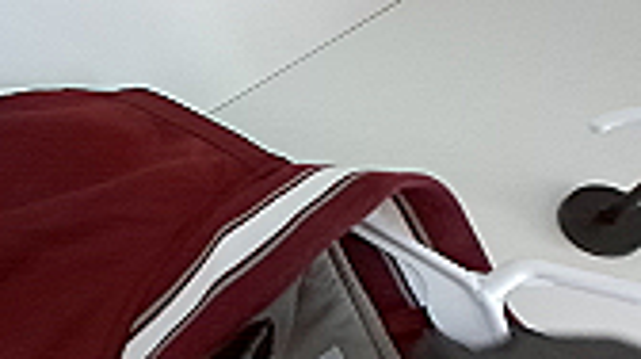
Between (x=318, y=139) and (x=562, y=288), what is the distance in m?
0.18

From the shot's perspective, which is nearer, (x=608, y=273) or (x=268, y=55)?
(x=608, y=273)

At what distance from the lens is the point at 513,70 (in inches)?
10.41

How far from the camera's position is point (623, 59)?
251mm

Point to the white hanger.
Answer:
(459,276)

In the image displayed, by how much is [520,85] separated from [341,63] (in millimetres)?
142

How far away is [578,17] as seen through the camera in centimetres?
27.5

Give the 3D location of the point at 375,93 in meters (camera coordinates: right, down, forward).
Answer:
(0.049, -0.077, 0.278)

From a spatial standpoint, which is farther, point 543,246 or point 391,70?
point 391,70

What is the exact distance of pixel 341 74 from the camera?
29.3cm

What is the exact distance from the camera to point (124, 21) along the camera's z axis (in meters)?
0.24

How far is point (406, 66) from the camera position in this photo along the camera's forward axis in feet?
0.93

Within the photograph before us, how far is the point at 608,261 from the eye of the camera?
19.4cm

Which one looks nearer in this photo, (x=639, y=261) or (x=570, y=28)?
(x=639, y=261)

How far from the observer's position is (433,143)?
24.9 cm

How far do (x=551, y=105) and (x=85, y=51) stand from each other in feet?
1.09

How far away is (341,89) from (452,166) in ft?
0.36

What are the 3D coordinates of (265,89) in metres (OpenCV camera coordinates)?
(-0.044, -0.087, 0.300)
